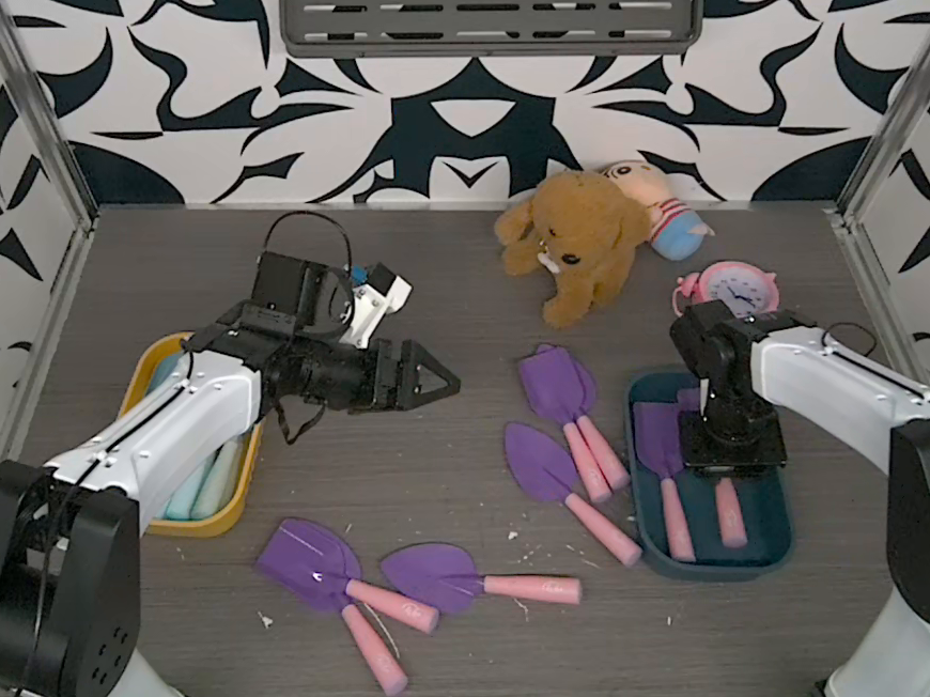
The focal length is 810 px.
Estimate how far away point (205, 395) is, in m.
0.586
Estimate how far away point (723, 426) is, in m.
0.786
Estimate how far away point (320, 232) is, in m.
0.692
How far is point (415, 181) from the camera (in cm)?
124.4
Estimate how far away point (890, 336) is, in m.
1.135
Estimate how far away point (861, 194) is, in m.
1.227
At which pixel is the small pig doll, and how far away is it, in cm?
(679, 232), 111.9 cm
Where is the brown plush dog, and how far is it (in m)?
(582, 232), 0.970 m
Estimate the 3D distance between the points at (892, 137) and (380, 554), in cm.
90.9
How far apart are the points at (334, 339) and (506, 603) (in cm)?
34.7
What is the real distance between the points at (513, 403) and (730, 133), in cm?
52.5
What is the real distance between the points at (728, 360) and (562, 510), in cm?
31.3
